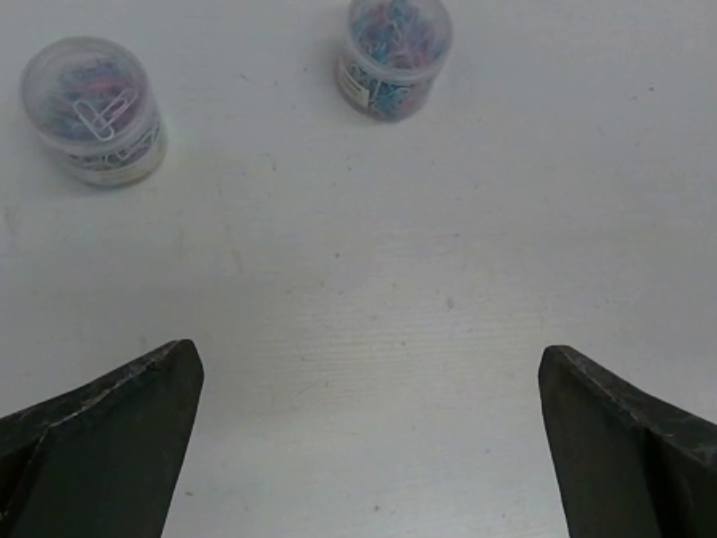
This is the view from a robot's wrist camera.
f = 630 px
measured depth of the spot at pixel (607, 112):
403 mm
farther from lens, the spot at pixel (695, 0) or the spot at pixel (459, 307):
the spot at pixel (695, 0)
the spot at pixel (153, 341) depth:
329 mm
